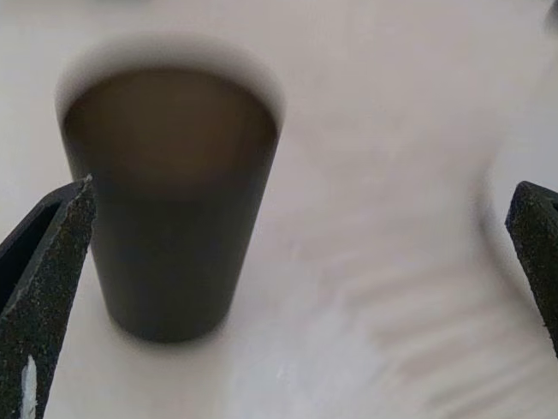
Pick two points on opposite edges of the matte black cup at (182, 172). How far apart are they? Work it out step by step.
Real span ~ 12.2 cm
Endpoints: (153, 59), (221, 322)
Span in the image = sqrt((221 - 153)**2 + (322 - 59)**2) = 272 px
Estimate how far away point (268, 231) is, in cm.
32.4
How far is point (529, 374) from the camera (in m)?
0.276
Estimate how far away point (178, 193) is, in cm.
18.4
